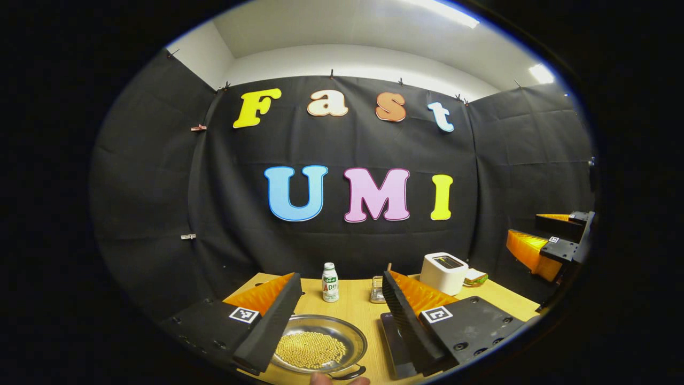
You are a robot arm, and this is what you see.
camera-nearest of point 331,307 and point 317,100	Point 331,307
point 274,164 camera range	87.8 cm
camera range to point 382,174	90.3 cm
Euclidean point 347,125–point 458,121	84.6 cm
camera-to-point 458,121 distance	92.3 cm
